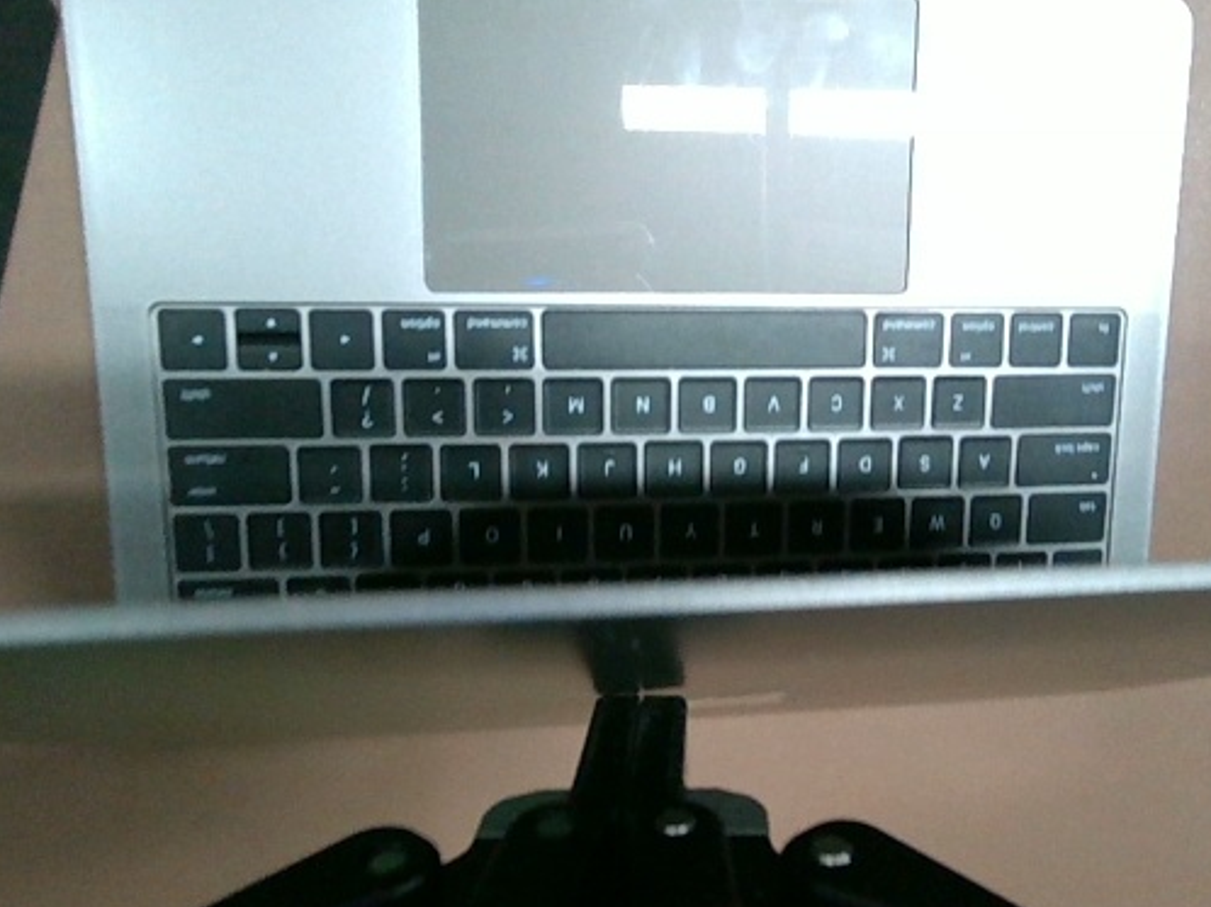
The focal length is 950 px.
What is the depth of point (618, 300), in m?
0.26
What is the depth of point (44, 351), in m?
0.25
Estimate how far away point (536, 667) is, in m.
0.16
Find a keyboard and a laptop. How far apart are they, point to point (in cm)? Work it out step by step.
Keyboard: at (365, 448), depth: about 25.6 cm
Laptop: at (511, 266), depth: about 25.3 cm
Difference across the image: about 6.4 cm
Depth difference = 25.6 - 25.3 = 0.3 cm
Distance = sqrt(difference across the image^2 + depth difference^2) = sqrt(6.4^2 + 0.3^2) = 6.4 cm
